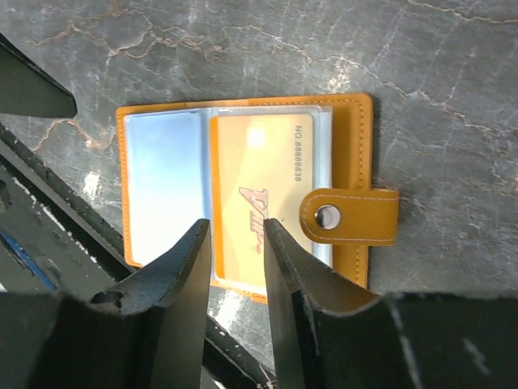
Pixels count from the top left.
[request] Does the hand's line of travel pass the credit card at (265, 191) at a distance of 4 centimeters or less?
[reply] yep
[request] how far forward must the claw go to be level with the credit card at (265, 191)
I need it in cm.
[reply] approx. 2.8 centimeters
